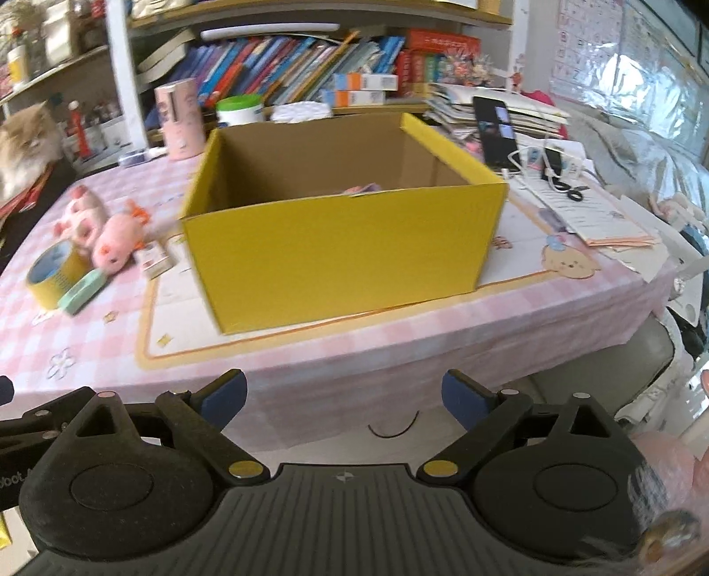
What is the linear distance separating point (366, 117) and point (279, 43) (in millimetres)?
465

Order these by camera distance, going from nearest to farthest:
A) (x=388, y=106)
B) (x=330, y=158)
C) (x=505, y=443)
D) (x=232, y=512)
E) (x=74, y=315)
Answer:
1. (x=232, y=512)
2. (x=505, y=443)
3. (x=74, y=315)
4. (x=330, y=158)
5. (x=388, y=106)

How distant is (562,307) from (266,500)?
0.369m

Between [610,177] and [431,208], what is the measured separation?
128.7cm

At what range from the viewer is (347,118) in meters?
0.368

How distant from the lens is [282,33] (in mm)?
584

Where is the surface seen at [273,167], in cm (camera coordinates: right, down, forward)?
(-8.5, -16.0, 39.0)

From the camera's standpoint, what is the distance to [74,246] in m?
0.316

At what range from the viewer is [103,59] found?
0.600 metres

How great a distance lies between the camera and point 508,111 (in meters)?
0.538

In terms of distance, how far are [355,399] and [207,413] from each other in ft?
0.787

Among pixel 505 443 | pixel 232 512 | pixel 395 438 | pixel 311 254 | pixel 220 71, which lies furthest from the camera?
pixel 395 438

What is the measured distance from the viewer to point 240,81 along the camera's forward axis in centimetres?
64.3

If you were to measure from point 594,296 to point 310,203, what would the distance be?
352 mm

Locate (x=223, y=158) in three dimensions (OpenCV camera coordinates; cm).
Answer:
(-14.5, -16.6, 36.3)

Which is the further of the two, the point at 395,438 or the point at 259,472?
the point at 395,438

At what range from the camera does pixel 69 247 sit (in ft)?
1.041

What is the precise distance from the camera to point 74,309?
0.931 feet

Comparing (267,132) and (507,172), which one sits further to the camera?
(507,172)

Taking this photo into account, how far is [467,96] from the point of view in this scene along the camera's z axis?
21.28 inches

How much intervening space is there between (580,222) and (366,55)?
62.6 centimetres

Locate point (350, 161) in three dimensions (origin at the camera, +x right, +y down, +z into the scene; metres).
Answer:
(0.012, -0.174, 0.409)

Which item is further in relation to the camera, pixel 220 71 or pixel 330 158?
pixel 220 71
